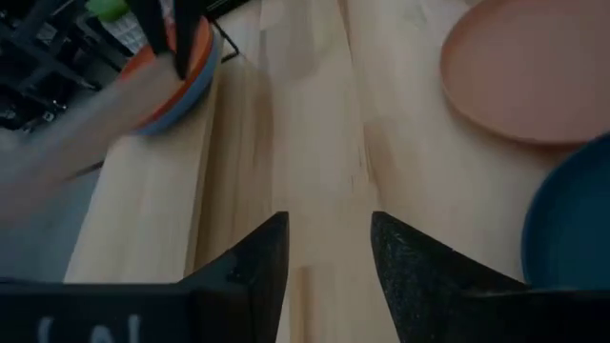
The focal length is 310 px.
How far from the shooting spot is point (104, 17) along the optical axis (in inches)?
18.12

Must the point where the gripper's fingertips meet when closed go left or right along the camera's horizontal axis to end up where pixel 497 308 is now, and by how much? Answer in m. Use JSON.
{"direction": "right", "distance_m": 0.020}

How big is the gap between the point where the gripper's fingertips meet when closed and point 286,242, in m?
0.023

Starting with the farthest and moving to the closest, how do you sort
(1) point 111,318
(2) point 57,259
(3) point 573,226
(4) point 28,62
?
(4) point 28,62 → (2) point 57,259 → (3) point 573,226 → (1) point 111,318

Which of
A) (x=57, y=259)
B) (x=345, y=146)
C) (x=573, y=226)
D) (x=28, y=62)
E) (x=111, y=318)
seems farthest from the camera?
(x=28, y=62)

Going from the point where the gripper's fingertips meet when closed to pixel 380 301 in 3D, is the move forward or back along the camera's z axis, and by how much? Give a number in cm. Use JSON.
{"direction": "forward", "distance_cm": 12.3}

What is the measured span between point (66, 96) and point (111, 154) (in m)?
3.549

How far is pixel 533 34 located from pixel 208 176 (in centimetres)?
37.0

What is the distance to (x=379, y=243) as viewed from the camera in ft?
0.316

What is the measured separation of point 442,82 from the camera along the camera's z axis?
281mm

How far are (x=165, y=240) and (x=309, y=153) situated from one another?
0.552 feet

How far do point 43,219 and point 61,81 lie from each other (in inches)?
63.68

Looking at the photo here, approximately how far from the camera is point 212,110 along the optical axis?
0.389m

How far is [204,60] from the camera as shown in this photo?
0.373m

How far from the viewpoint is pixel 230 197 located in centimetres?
35.3

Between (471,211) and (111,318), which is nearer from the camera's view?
(111,318)

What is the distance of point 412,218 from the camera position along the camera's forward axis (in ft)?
0.823

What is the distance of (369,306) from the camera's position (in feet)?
0.769

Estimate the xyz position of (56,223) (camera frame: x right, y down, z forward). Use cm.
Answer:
(-172.4, 33.5, 210.2)

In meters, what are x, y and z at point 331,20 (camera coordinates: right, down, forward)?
(0.033, -0.212, 0.422)

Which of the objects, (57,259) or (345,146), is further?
(57,259)

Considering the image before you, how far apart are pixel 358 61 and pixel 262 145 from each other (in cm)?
15.0

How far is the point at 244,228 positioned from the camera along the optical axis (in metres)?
0.323

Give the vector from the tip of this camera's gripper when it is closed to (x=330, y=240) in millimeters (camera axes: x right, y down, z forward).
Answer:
(10, 39, 164)

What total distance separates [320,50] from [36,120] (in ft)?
12.520

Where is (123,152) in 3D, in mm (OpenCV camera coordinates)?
(-254, -30, 423)

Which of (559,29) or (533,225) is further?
(559,29)
